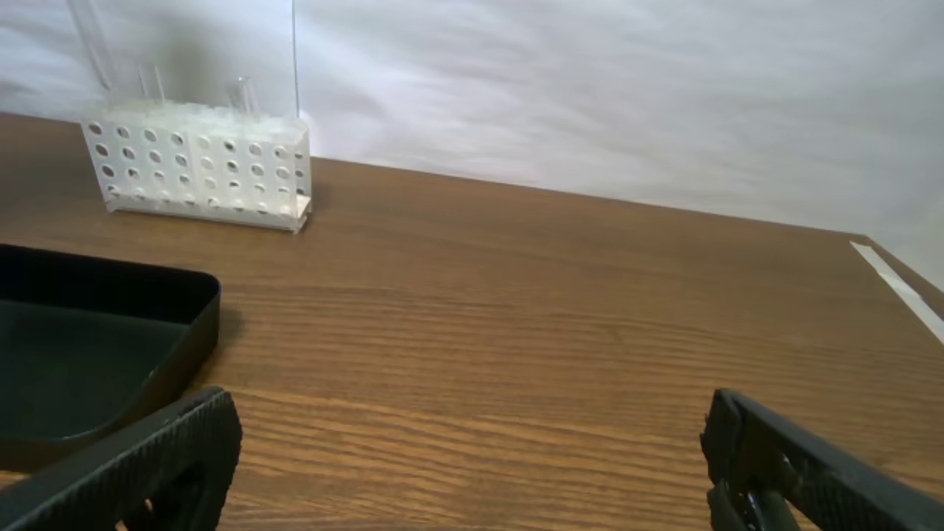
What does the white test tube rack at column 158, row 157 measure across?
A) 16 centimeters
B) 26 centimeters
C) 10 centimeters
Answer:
C
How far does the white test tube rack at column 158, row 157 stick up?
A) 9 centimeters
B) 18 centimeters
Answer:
A
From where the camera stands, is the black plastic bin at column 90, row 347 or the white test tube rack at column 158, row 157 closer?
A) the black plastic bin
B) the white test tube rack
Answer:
A
